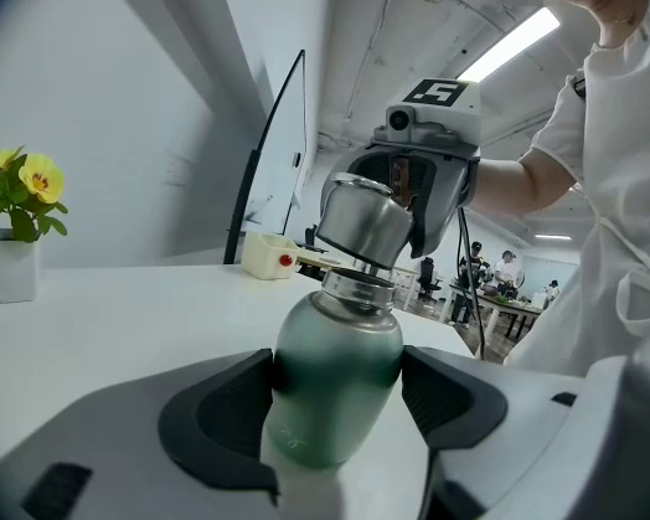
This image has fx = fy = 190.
Looking at this photo, what's the depth of the steel lid at [365, 220] in m? Round it.
It's about 0.08 metres away.
Which is nearest the camera out of the surface at [478, 220] and the surface at [289, 106]?
The surface at [289, 106], by the look of it.
From the green metal bottle at [333, 371], how far is the steel lid at [365, 220] in m? Round it.
About 0.06 metres, straight-line.
Can you tell me whether the surface at [445, 220] or the surface at [304, 396] is closer to the camera?
The surface at [304, 396], it seems.
